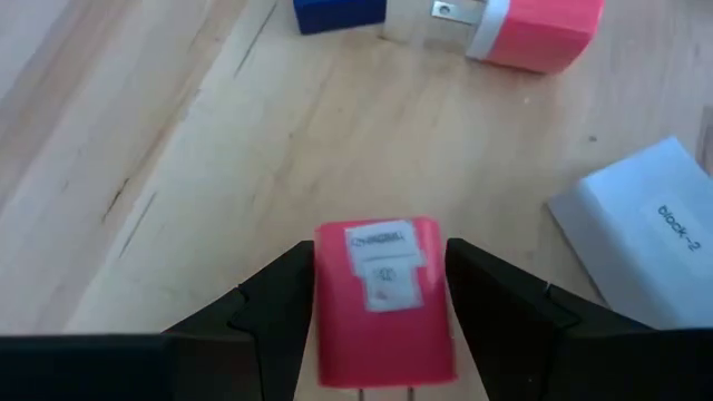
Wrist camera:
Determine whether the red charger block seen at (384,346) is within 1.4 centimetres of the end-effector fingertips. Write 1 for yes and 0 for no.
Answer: 0
